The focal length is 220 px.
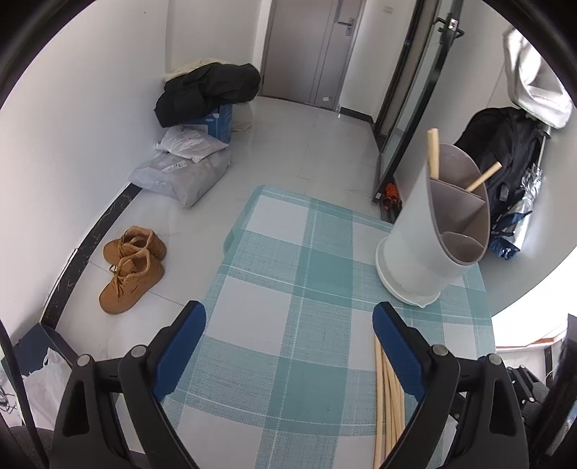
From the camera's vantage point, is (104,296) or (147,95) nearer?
(104,296)

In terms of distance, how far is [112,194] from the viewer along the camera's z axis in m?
0.70

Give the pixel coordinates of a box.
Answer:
(223, 123)

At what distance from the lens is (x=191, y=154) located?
85.6 cm

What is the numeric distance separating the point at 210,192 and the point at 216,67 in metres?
0.58

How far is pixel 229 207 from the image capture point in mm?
886

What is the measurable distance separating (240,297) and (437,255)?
206mm

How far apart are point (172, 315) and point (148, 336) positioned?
0.11 meters

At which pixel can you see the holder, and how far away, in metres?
(433, 231), 0.175 metres

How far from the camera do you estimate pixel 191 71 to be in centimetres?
66.4

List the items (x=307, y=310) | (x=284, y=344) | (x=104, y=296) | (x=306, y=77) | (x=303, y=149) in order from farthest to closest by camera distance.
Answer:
(x=306, y=77) > (x=303, y=149) > (x=104, y=296) > (x=307, y=310) > (x=284, y=344)

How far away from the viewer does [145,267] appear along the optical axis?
0.58 meters

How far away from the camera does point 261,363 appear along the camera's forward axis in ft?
0.62

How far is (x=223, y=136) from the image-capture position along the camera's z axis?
1065 mm

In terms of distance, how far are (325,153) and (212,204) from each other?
81.2 cm

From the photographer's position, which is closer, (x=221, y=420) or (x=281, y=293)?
(x=221, y=420)

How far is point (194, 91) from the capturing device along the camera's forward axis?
685mm

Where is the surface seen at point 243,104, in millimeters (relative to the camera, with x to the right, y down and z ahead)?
(-299, -947, 1255)

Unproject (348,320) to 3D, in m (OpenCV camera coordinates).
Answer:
(0.068, 0.083, 0.231)

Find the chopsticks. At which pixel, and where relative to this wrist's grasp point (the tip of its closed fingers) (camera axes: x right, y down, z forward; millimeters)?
(388,404), offset (104, 130, 39)
